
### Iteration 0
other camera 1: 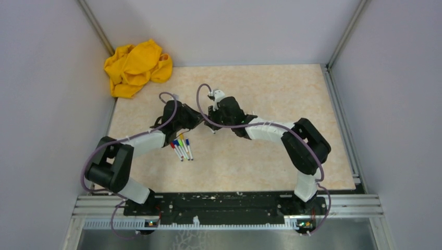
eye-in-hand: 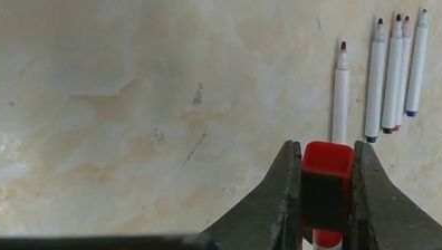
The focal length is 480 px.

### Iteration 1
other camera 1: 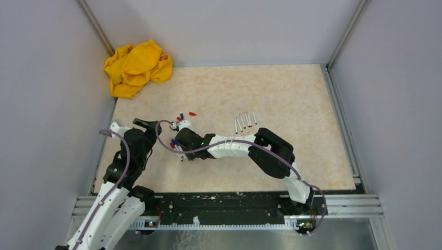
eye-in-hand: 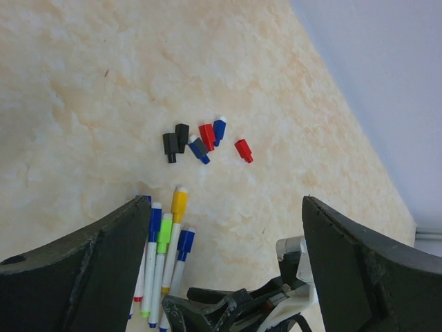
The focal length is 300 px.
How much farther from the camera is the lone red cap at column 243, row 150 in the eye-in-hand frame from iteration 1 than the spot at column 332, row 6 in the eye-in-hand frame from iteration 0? 0.137 m.
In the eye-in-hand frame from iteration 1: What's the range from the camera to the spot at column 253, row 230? 0.420 m.
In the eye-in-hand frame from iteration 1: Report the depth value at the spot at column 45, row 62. 0.267 m.
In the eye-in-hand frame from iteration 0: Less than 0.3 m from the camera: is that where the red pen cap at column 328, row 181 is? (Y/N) Y.
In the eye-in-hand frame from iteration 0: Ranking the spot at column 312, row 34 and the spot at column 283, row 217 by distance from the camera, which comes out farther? The spot at column 312, row 34.
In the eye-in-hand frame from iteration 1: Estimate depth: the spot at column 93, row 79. 0.295 m.
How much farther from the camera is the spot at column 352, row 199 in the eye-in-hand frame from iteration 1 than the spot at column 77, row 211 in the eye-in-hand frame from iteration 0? 0.427 m.
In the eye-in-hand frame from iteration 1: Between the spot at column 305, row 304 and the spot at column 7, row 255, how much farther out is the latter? 0.037 m.
